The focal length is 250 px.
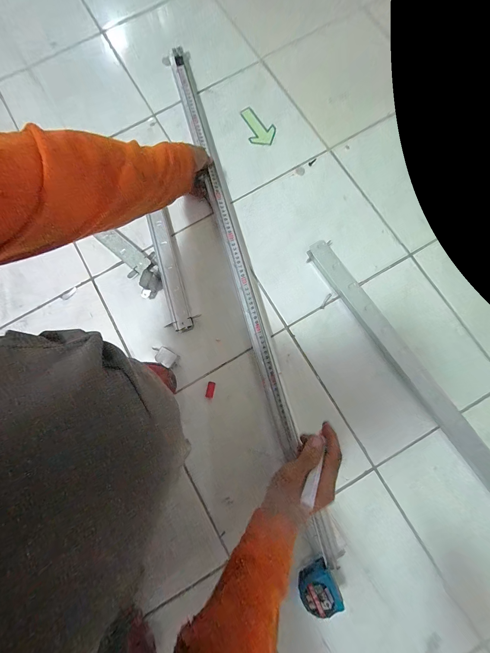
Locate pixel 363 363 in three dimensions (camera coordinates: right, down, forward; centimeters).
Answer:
(22.7, 7.2, 47.2)

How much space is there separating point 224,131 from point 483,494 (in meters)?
0.907

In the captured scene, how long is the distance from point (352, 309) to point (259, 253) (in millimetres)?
218

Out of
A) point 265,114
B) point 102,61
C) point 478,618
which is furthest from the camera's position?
point 102,61

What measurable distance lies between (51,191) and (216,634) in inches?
17.93

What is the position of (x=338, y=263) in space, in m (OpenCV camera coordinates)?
(0.187, -0.126, 0.495)

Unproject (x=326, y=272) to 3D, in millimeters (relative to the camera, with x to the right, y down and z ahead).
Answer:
(167, -111, 506)

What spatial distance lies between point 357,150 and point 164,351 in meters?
0.614

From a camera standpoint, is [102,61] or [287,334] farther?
[102,61]

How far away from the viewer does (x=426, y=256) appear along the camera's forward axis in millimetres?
511

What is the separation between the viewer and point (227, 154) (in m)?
0.578

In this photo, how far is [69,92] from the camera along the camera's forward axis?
2.585 ft

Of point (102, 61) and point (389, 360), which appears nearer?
point (389, 360)

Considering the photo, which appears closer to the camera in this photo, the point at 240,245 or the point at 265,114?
the point at 240,245

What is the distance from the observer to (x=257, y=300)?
48.7 centimetres

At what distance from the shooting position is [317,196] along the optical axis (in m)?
0.532

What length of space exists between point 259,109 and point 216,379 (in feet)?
2.041

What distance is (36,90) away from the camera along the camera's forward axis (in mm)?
728

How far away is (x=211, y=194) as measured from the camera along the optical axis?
536 mm

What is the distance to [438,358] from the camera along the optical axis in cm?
48.1

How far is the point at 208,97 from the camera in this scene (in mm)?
586

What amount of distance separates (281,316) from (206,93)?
56.6cm

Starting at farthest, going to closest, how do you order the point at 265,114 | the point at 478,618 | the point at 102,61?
the point at 102,61
the point at 265,114
the point at 478,618
